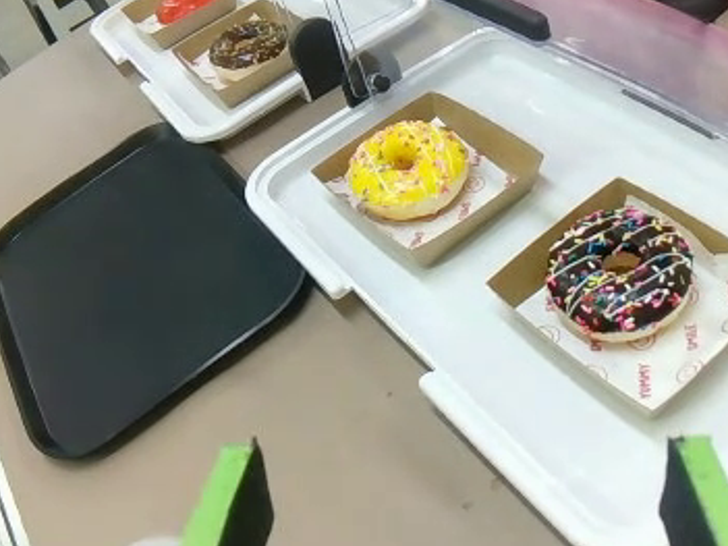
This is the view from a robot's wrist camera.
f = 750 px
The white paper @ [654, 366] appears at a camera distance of 0.43m.
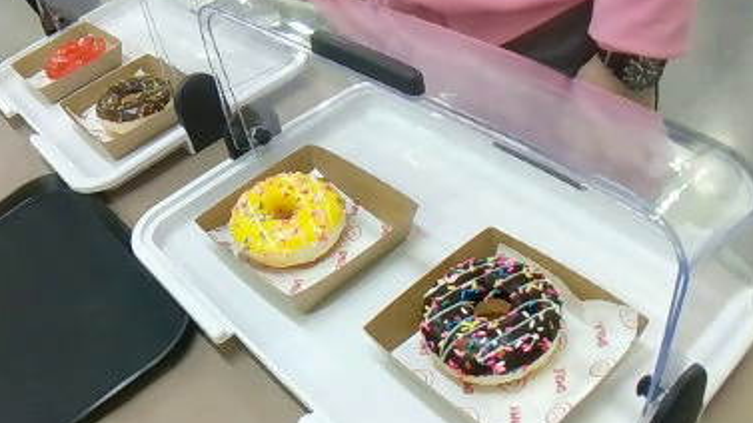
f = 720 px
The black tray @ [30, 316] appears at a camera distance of 0.61m.
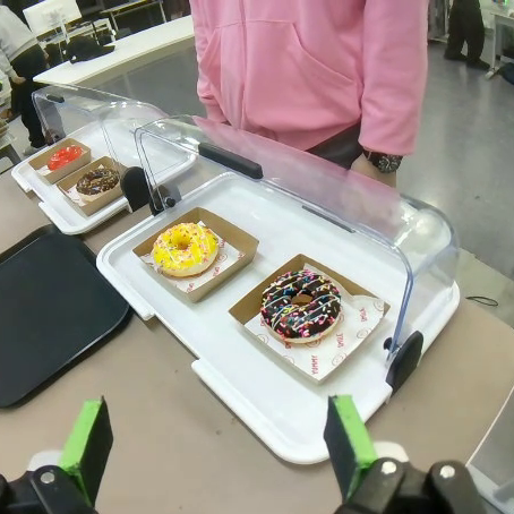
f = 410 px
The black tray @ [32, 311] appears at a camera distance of 0.60m.
